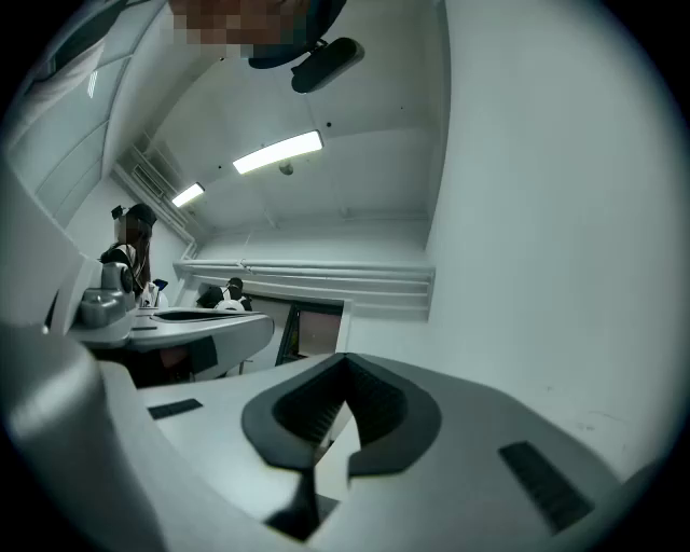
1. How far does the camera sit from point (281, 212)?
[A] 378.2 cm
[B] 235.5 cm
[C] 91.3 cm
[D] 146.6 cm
B
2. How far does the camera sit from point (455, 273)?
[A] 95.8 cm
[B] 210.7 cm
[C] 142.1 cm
A
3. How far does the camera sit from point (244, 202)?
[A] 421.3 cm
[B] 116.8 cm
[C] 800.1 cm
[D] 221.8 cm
D
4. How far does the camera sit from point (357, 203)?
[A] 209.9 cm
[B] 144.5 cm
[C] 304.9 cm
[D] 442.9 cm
A
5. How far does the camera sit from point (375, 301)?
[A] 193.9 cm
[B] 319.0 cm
A
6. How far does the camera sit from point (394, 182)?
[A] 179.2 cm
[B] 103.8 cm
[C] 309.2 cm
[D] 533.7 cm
A
